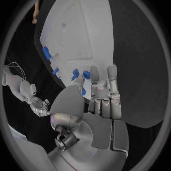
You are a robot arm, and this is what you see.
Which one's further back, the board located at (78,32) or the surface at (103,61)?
surface at (103,61)
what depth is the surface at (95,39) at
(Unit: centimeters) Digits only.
8.4
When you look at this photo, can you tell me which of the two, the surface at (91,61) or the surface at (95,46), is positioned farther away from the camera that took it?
surface at (91,61)
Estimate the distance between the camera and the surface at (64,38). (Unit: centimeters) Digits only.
10.5
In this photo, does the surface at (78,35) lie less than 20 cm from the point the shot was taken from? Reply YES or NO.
YES
